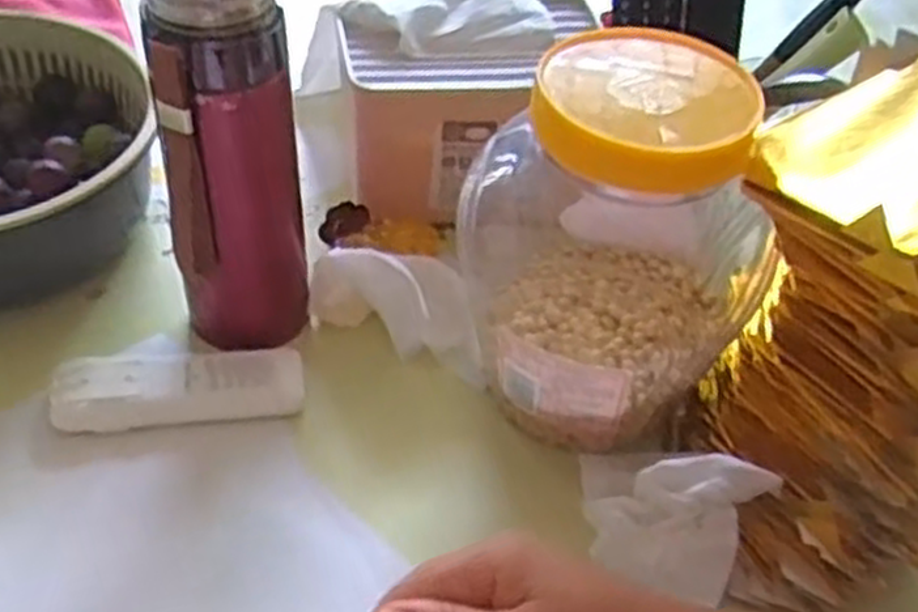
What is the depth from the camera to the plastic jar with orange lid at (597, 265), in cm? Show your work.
Edges: (616, 26), (616, 449)
True span parallel to the image plane ≈ 20.9 cm
Span in pixels = 449 − 26 = 423 px
Focal length ≈ 990 px
Distance = focal length × true span / span in pixels = 990 × 20.9 / 423 = 48.9 cm
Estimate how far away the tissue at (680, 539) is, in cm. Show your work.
Edges: (580, 483), (781, 483)
True span parallel to the image plane ≈ 9.6 cm
Span in pixels = 781 − 580 = 201 px
Distance = focal length × true span / span in pixels = 990 × 9.6 / 201 = 47.3 cm
